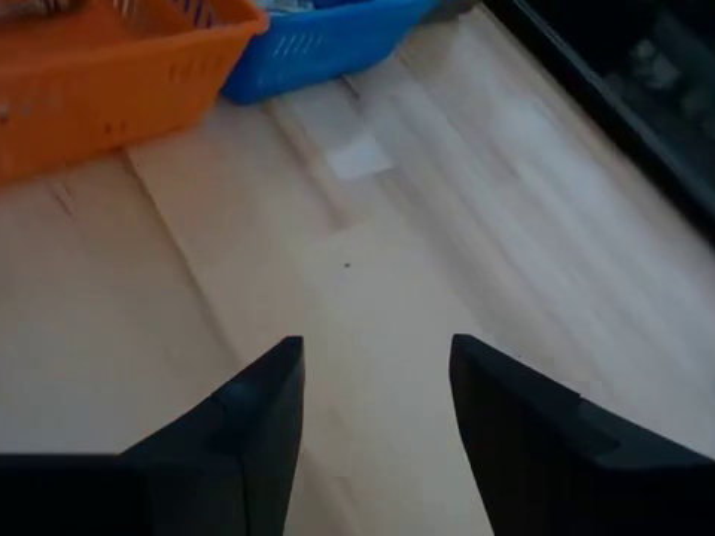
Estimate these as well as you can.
How far is pixel (356, 24) from where the picture was taken (centimetres)? Format: JSON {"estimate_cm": 23.4}
Work out how far pixel (569, 103) is from the camera's viewpoint. I need it in centimetres. Format: JSON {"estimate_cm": 42.7}
What is the depth value of pixel (681, 230) (centimetres)? Format: JSON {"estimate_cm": 39.0}
At what distance from the camera does pixel (639, 146) appear (centimetres)? Format: JSON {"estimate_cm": 41.2}
how far away is pixel (456, 364) from the camera in this shot
I need it in centimetres. Format: JSON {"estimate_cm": 10.2}
Estimate, in the real 3D scene, the distance from pixel (569, 103) to pixel (681, 230). I need it in centimetres. Format: JSON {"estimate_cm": 13.8}
Which one is farther, camera-wise: pixel (374, 64) or pixel (548, 48)? Format: JSON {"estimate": "pixel (548, 48)"}
